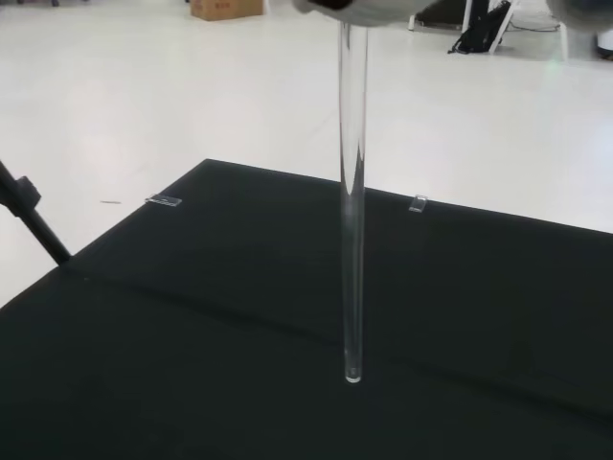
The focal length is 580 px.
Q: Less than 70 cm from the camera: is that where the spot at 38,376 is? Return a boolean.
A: True
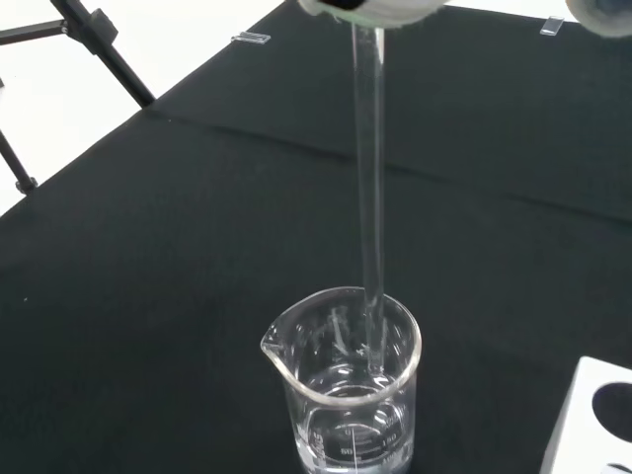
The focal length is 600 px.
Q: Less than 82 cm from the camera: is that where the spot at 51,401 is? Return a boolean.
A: True
